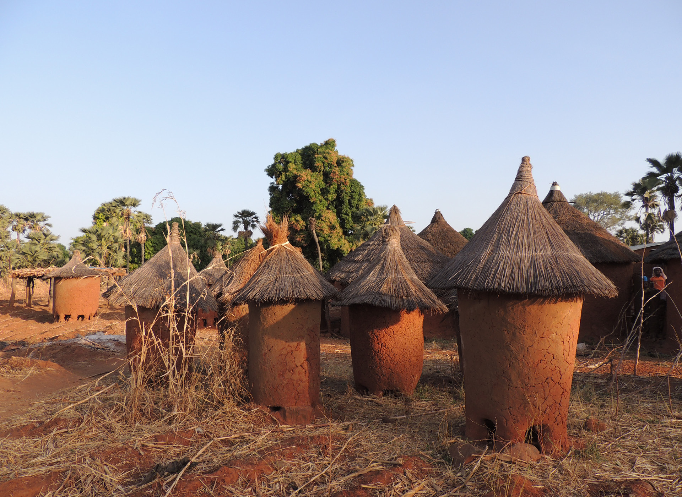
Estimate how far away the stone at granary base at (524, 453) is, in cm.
397.9
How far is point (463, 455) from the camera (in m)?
4.07
